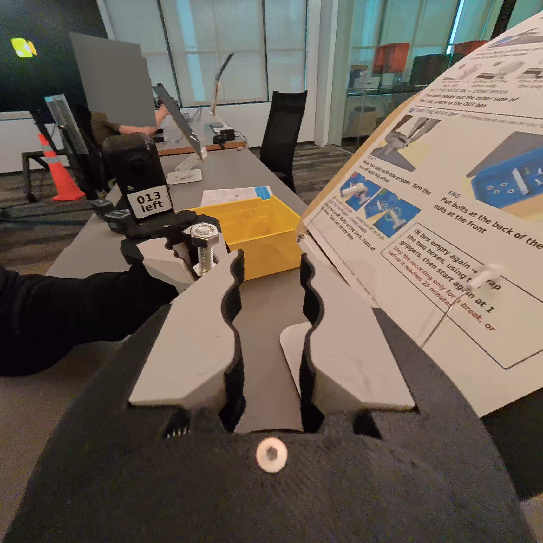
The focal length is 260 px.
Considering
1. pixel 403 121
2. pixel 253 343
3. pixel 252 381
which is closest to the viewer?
pixel 403 121

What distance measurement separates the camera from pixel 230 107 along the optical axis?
14.865 feet

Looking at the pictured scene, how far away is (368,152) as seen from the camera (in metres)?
0.33

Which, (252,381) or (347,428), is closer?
(347,428)

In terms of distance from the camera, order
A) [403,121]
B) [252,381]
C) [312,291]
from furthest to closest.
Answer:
[252,381] > [403,121] > [312,291]

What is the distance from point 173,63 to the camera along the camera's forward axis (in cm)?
412.6

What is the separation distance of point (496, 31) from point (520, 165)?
162.4 cm

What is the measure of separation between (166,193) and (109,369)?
249 millimetres

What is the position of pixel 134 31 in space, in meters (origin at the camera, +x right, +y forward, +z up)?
(-1.981, 3.839, 3.470)

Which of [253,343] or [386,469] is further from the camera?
[253,343]

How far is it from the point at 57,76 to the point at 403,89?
16.245 feet

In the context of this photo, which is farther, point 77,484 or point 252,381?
point 252,381

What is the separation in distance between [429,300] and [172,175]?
1.38 metres

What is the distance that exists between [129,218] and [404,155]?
2.494 ft

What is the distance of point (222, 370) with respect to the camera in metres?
0.07

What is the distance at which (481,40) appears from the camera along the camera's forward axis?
440.4 cm

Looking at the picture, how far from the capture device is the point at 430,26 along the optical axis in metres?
4.43

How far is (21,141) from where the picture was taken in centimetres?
397.2

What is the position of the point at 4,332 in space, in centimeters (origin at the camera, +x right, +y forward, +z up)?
(-37.6, 35.7, -8.8)

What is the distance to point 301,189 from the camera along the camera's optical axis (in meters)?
3.12

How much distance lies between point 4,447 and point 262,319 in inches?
14.30

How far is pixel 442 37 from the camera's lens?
4.53m

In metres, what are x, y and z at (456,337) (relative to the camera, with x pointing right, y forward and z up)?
(0.118, 0.162, -0.043)
